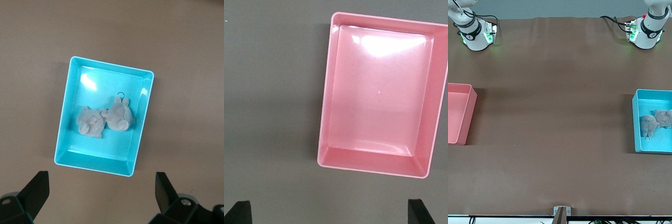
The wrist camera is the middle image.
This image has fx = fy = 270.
The pink bin located at (437, 100) sits 0.440m from the gripper's fingertips.
